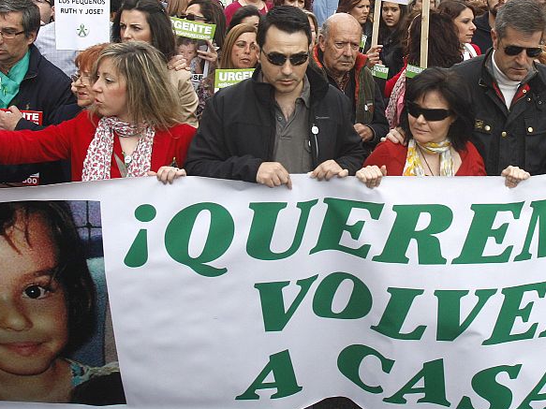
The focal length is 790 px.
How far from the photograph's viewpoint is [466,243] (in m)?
3.19

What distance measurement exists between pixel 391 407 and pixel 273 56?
1550 mm

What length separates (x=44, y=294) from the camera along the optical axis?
11.3 feet

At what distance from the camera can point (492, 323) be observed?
3243 mm

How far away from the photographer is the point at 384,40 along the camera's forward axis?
717 centimetres

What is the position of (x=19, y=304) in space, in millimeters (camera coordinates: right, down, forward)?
(-1042, 406, 3465)

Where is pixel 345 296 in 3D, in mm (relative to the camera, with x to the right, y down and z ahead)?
(308, 377, 3330)

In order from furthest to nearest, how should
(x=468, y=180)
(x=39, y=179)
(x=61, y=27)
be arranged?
(x=61, y=27), (x=39, y=179), (x=468, y=180)

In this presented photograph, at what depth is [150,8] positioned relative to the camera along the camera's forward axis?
15.5 feet

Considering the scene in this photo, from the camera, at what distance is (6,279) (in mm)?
3453

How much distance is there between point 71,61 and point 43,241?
9.58 feet

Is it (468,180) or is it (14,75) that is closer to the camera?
(468,180)

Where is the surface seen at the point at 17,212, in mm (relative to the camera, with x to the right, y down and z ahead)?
(-1034, 25, 3374)

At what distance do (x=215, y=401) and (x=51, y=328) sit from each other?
2.47 ft

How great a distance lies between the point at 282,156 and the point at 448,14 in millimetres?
2825

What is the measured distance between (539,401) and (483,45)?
4.26m

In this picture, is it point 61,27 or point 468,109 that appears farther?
point 61,27

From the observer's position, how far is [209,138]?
339 centimetres

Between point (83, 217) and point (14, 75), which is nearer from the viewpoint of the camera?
point (83, 217)

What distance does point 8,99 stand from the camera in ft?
14.8

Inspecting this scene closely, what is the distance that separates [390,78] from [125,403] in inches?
136

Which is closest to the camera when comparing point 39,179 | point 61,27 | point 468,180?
point 468,180

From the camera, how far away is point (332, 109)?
136 inches
